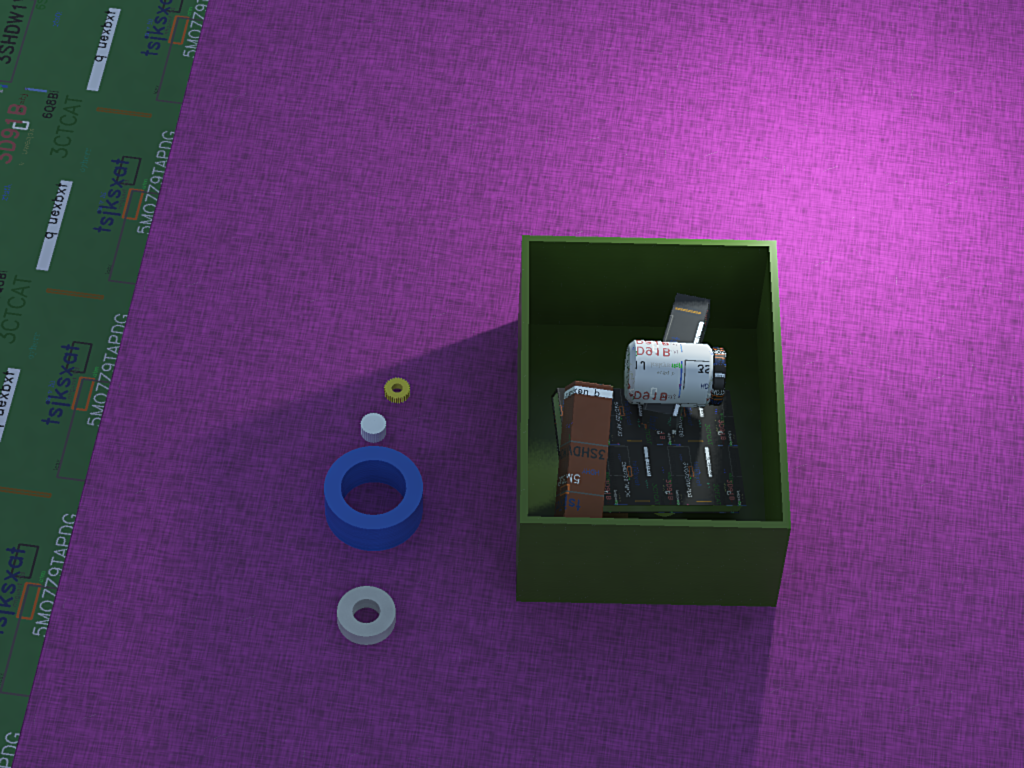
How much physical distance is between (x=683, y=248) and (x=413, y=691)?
0.617m

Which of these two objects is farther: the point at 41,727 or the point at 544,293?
the point at 544,293

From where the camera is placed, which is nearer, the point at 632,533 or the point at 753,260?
the point at 632,533

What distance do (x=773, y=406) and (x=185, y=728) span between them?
0.763m

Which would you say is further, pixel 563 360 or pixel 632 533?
pixel 563 360

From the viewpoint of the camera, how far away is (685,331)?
11.984ft

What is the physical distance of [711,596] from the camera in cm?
356.9

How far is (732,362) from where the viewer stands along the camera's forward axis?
3778 mm

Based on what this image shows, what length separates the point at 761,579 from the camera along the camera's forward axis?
353.8 centimetres

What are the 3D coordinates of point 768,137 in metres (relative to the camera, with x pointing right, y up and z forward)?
(0.328, 0.315, 3.984)

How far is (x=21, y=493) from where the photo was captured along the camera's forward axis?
4.593 m

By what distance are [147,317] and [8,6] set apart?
1.492 m

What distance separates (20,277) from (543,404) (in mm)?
1358

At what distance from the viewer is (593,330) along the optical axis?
3800 mm

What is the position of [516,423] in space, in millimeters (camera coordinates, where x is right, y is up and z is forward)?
(5, -47, 3723)

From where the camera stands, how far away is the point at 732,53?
4.063 meters

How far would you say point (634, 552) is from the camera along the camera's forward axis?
349.2 cm

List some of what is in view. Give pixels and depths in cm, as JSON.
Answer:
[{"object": "cap", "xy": [373, 427], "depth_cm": 369.1}, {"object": "box", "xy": [583, 450], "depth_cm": 351.8}]
